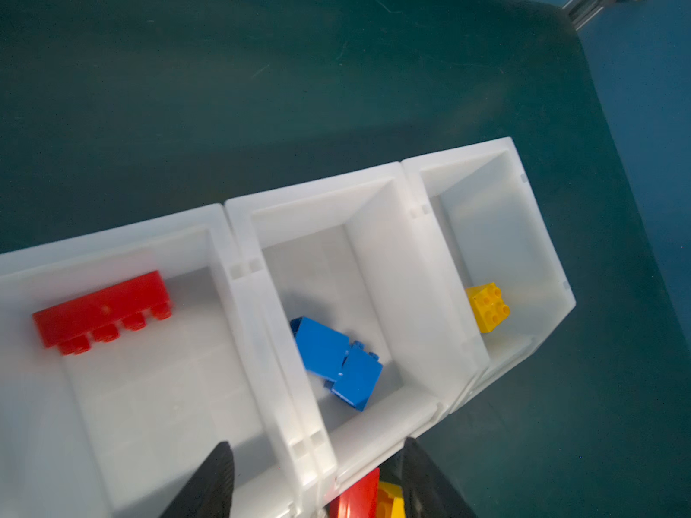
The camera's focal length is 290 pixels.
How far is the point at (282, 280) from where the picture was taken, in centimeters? 22.6 centimeters.
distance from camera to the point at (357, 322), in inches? 9.7 inches.
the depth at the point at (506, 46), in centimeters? 43.4 centimeters.
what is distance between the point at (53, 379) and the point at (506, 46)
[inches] 22.7 inches.
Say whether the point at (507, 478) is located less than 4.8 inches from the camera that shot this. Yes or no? No.
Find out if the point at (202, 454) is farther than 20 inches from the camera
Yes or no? No.
